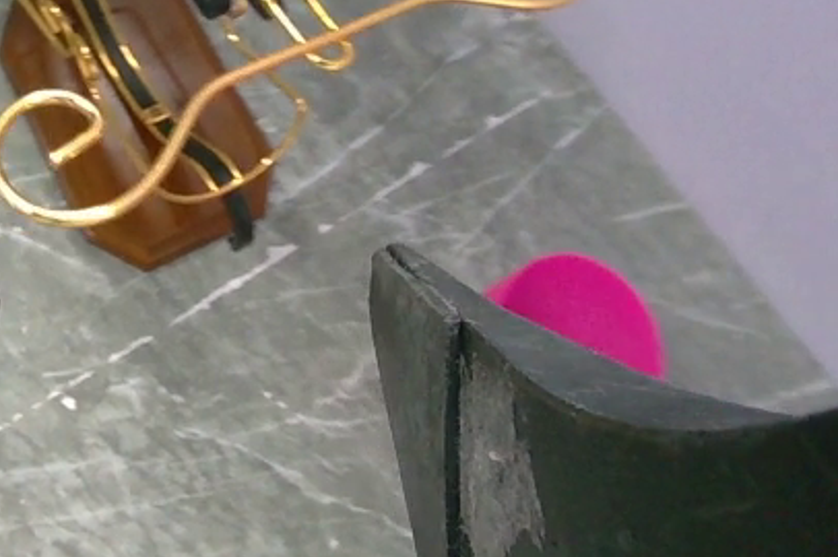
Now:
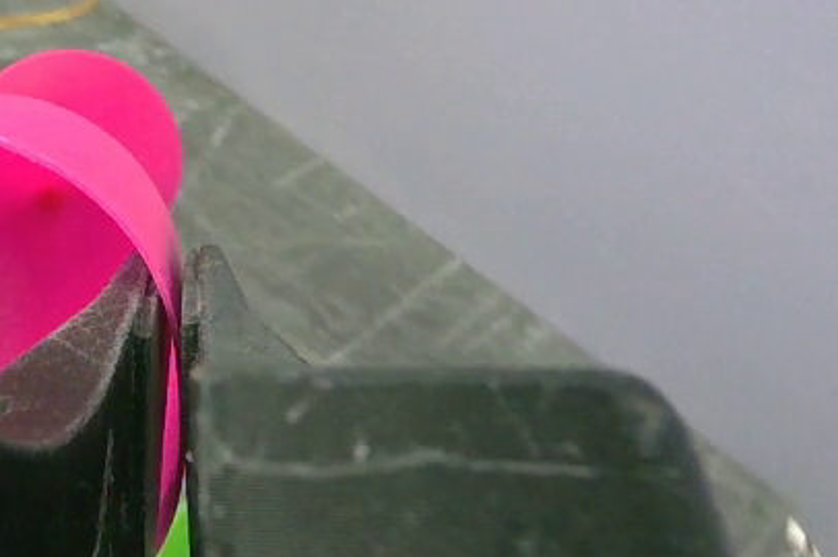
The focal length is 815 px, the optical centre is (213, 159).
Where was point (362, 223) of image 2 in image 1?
[716, 297]
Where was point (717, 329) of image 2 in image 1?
out of view
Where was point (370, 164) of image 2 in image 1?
[754, 230]
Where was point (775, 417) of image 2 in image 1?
out of view
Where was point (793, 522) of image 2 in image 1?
out of view
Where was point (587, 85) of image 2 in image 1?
out of view
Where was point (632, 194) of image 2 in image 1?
out of view
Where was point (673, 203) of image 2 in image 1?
out of view
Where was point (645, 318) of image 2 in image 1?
out of view
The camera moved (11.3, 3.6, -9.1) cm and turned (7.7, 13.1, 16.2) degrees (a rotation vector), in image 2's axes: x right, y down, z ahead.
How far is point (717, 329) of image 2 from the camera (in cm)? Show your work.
Match in image 1: out of view, so can't triangulate
Depth ≈ 59.1 cm
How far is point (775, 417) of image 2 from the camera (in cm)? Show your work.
Match in image 1: out of view, so can't triangulate
Depth ≈ 60.9 cm
